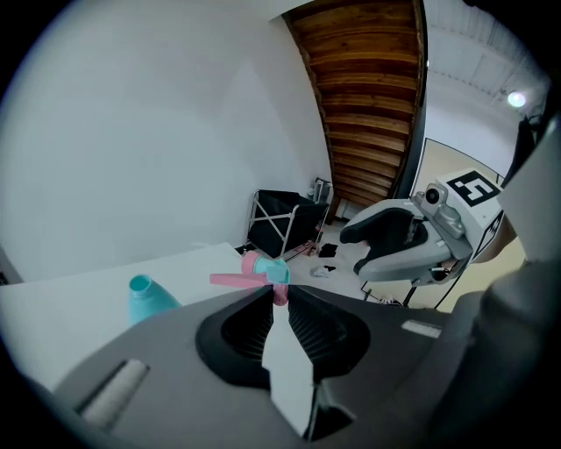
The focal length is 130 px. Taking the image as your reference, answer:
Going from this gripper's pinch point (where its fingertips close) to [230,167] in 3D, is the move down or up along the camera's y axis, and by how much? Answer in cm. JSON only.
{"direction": "up", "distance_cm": 49.1}

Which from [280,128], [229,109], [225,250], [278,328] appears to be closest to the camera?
[278,328]

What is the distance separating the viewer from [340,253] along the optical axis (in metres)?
2.132

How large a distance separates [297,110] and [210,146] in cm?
109.4

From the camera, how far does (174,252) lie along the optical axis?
0.919 metres

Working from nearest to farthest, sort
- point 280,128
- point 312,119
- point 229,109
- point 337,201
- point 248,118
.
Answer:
point 229,109 → point 248,118 → point 280,128 → point 312,119 → point 337,201

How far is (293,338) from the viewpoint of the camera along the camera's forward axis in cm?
19.7

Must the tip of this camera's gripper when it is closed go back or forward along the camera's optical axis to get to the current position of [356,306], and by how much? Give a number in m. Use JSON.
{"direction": "back", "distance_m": 0.049}

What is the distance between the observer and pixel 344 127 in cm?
164.0

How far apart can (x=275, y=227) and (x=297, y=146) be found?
3.521 ft

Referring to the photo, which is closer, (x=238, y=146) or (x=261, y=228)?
(x=238, y=146)

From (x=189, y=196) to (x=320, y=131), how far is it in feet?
6.355

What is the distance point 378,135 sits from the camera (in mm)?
1411

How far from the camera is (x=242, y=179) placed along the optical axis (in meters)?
1.161

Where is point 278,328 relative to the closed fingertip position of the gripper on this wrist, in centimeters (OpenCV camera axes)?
(-1.2, 15.5, 10.1)

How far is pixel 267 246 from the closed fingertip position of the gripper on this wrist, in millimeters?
1250

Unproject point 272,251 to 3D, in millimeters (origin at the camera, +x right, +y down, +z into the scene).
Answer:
(-85, 320, 1304)

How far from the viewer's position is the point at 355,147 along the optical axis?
5.993 ft

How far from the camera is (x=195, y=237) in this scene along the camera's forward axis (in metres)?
1.031

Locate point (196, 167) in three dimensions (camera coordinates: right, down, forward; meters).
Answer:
(-0.600, -0.376, 0.821)

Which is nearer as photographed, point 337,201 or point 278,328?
point 278,328

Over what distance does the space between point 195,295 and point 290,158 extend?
1.607m

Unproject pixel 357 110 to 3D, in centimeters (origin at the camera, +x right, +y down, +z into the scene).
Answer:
(97.8, -140.2, 126.2)

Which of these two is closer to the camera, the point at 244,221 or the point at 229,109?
the point at 229,109

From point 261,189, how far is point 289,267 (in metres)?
0.969

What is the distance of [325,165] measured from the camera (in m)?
2.292

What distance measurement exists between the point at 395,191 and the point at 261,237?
1.798 meters
